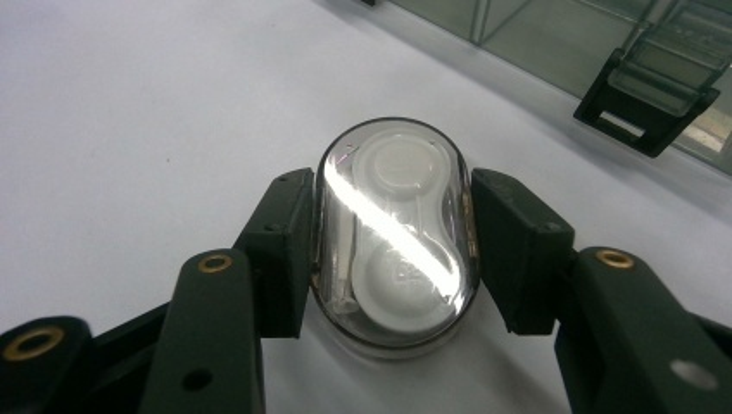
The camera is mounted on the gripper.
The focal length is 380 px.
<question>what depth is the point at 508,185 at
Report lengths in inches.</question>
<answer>3.4</answer>
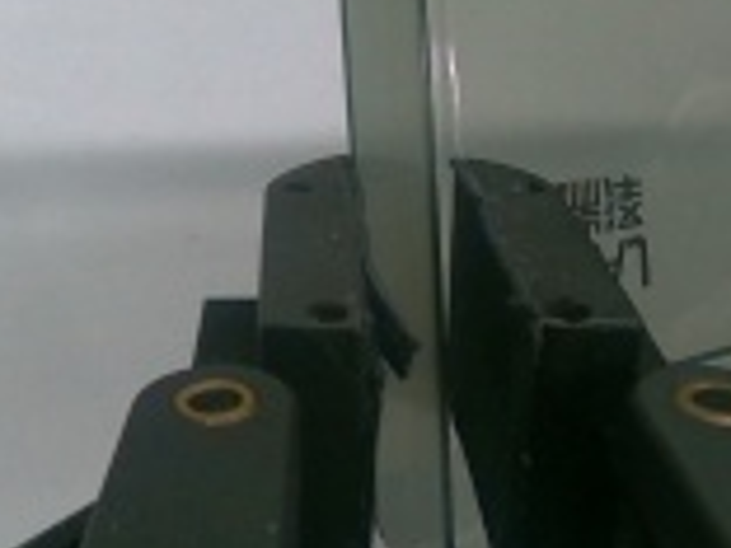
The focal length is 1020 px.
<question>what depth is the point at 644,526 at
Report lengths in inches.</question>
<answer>2.8</answer>
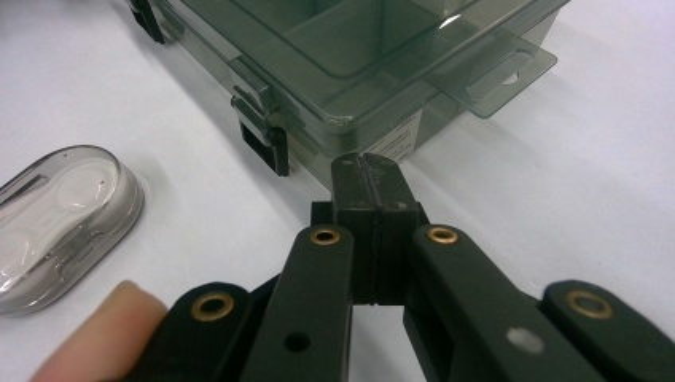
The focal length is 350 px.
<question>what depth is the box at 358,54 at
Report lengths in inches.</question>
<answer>4.2</answer>
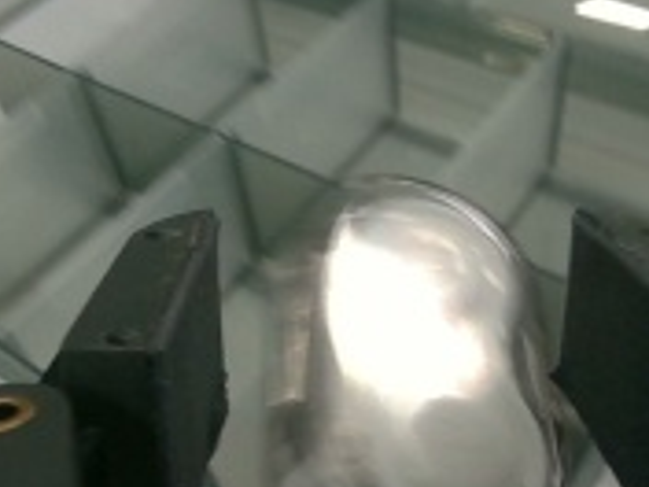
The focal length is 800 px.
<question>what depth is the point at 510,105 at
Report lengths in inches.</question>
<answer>6.7</answer>
